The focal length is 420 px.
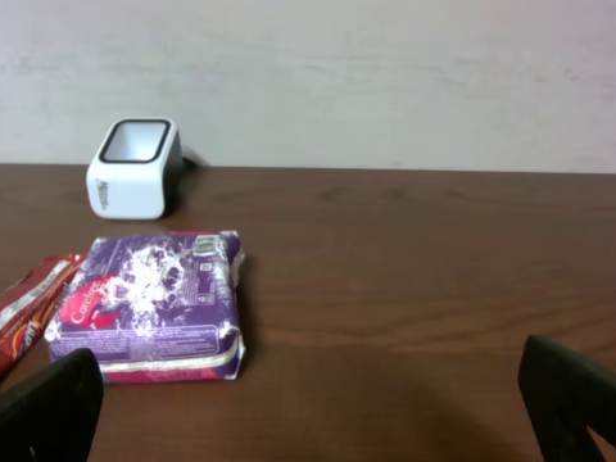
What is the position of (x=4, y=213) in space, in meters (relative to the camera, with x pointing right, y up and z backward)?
(-0.364, 0.021, -0.490)

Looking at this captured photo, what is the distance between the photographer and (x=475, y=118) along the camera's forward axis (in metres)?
0.558

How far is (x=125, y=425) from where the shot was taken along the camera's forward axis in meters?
0.260

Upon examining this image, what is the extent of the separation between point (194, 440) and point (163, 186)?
0.290 metres

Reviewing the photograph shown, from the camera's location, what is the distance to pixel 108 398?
277 mm

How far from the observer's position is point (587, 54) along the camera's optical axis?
0.514m

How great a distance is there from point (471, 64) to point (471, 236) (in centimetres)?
23.0

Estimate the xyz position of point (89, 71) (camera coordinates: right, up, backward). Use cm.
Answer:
(-29.2, 21.4, -54.7)

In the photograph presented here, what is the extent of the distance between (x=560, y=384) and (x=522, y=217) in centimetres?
45.0

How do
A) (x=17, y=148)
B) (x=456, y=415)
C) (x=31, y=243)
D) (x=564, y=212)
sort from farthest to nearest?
(x=17, y=148) > (x=564, y=212) > (x=31, y=243) > (x=456, y=415)

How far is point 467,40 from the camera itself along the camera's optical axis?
509 millimetres

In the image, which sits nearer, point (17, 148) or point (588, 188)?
point (588, 188)

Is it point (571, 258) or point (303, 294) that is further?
point (571, 258)

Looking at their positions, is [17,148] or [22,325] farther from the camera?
[17,148]

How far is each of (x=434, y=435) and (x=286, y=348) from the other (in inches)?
4.61

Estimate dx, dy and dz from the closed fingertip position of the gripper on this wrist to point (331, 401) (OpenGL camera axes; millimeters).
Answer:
(17, -78, -182)

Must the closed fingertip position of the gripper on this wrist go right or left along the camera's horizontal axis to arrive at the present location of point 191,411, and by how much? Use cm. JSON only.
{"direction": "left", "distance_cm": 7.4}

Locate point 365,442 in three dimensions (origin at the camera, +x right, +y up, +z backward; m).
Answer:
(0.035, -0.128, -0.252)

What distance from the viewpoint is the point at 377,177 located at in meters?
0.574

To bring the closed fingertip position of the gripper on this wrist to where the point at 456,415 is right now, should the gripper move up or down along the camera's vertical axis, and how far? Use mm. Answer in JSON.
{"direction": "down", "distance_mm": 84}

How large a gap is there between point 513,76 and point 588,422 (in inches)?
21.73

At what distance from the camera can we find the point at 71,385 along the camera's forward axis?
82 mm

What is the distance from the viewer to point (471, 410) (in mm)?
270

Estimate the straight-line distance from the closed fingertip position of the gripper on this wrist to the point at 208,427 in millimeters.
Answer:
196

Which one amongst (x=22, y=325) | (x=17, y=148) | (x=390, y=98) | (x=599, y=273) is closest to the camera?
(x=22, y=325)

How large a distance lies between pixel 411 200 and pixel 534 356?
44.0 cm

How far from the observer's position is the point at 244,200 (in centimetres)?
51.9
